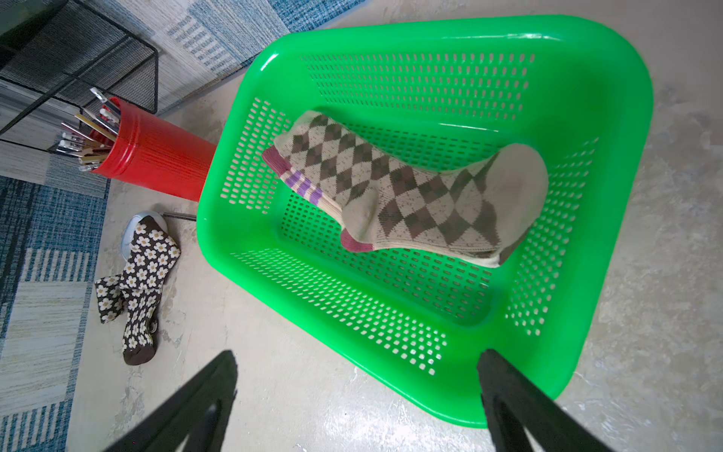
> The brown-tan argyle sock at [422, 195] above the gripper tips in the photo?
Yes.
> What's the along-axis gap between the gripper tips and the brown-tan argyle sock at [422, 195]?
17.1 centimeters from the fingertips.
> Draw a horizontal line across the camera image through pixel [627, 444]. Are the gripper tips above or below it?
In the camera image, the gripper tips are above pixel [627, 444].
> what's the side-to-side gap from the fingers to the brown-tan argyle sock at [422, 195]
Around 6.2 centimeters to the right.
